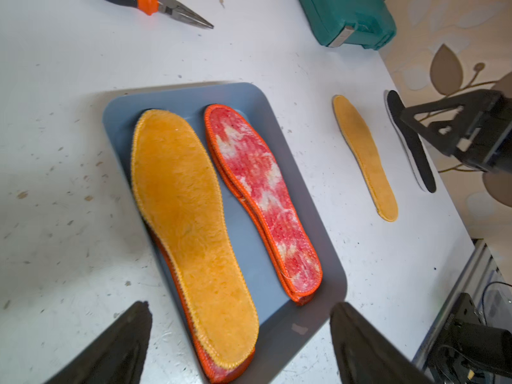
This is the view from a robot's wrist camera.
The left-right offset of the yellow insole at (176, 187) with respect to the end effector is 6.3 centimetres to the left.
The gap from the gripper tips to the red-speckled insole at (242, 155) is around 18.3 centimetres.
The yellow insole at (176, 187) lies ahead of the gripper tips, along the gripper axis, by 12.1 centimetres.
